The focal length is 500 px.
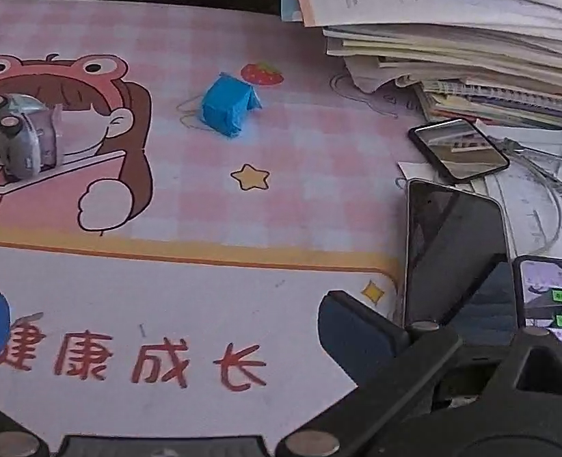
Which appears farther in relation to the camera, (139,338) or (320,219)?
(320,219)

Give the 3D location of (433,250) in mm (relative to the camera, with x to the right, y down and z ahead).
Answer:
(97, 15, 311)

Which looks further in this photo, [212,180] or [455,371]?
[212,180]

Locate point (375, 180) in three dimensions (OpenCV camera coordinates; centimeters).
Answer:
(7.0, -3.4, 36.7)

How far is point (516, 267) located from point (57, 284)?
27.9 centimetres

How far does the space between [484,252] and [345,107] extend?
0.592 ft

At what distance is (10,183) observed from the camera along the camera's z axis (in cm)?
29.5

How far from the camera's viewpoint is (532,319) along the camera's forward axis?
28.1 centimetres

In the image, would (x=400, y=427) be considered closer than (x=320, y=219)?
Yes

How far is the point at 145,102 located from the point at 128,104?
1.3 cm

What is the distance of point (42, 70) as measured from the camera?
0.392 m

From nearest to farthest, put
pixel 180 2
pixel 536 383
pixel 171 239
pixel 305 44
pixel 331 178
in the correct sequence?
pixel 536 383
pixel 171 239
pixel 331 178
pixel 305 44
pixel 180 2

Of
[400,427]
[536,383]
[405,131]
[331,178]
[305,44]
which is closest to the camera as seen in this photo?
[400,427]

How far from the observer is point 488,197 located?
1.152 ft

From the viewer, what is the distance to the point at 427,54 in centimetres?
39.7

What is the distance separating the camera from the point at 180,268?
11.05 inches

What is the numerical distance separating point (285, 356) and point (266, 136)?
181 millimetres

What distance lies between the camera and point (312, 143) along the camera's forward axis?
38.2cm

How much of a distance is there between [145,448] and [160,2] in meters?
0.585

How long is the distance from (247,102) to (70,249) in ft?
0.571

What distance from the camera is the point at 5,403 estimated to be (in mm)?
203

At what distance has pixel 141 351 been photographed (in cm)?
24.0

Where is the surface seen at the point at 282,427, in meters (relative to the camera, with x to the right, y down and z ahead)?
(0.004, 0.094, 0.229)
